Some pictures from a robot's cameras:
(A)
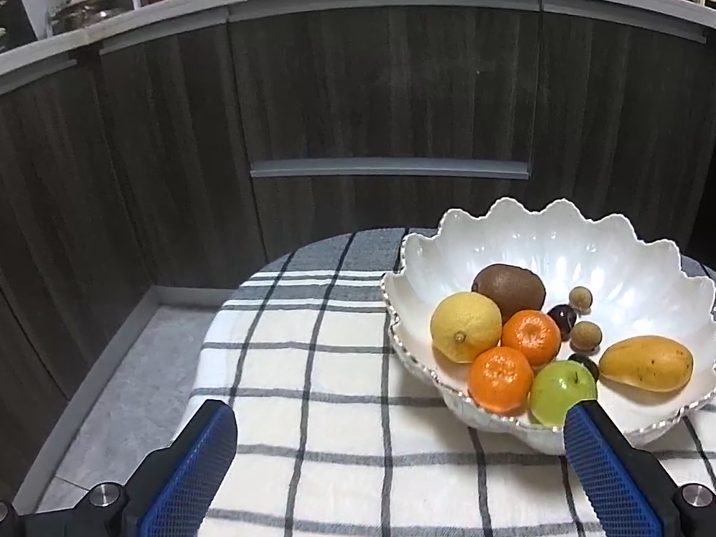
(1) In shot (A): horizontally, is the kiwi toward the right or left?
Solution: Right.
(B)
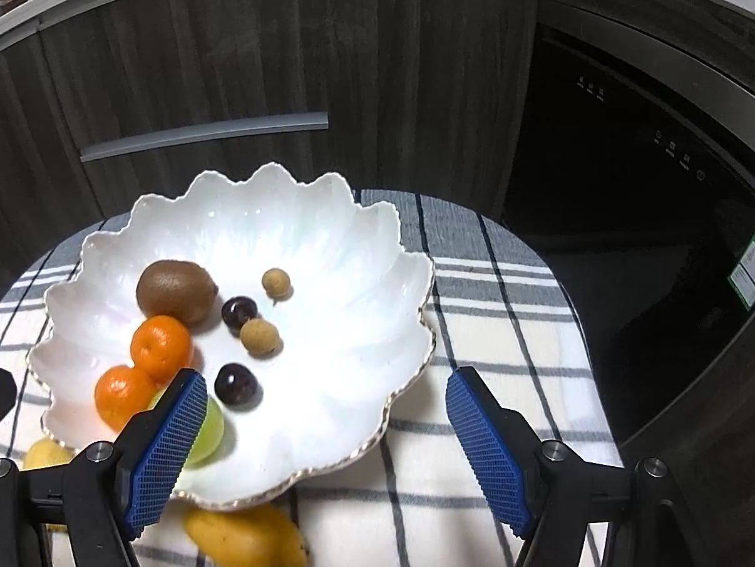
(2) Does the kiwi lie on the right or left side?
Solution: Left.
